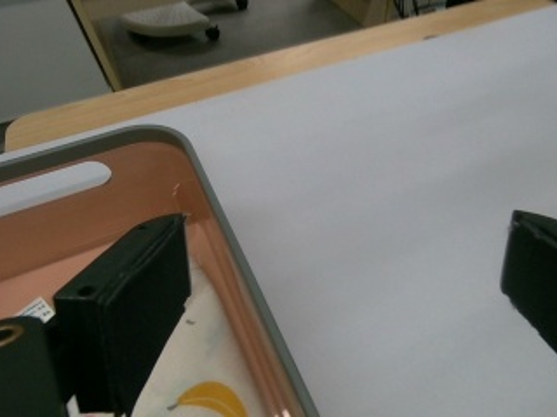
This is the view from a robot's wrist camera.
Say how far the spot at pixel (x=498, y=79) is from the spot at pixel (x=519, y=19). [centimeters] 16.5 cm
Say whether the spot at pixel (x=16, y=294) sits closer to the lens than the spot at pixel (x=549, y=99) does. yes
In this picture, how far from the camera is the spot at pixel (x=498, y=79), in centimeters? 41.1 cm
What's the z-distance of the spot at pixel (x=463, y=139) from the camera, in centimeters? 35.2 cm
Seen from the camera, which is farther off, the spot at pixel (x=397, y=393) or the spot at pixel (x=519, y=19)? the spot at pixel (x=519, y=19)
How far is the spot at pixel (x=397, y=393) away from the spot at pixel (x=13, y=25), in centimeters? 138.3 cm
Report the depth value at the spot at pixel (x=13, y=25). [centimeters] 112.8 cm
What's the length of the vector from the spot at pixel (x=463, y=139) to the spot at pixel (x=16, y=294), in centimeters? 39.1 cm
